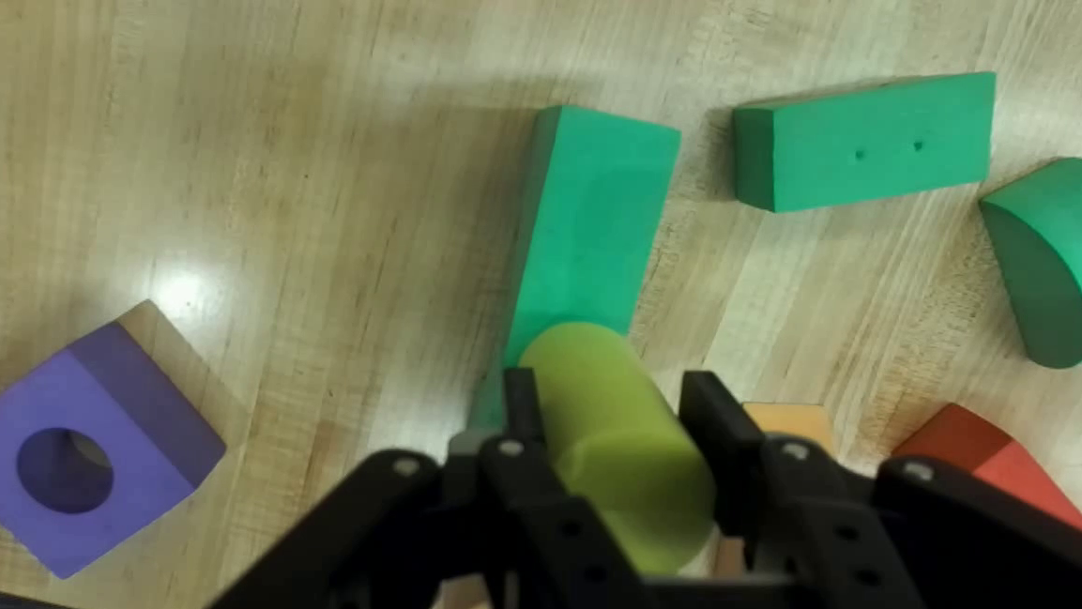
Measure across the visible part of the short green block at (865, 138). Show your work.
Physical span ~ 3.8 cm
Endpoints: (858, 91), (875, 198)
Span in pixels = sqrt((875 - 858)**2 + (198 - 91)**2) = 108 px
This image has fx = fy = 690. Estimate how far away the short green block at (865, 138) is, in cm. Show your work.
Distance from the camera = focal length * physical span / span in pixels = 690 * 3.8 / 108 = 24.3 cm
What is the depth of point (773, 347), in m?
0.301
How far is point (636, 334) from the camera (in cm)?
30.0
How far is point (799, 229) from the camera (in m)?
0.286
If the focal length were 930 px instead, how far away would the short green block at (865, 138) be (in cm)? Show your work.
Distance from the camera = focal length * physical span / span in pixels = 930 * 3.8 / 108 = 32.7 cm
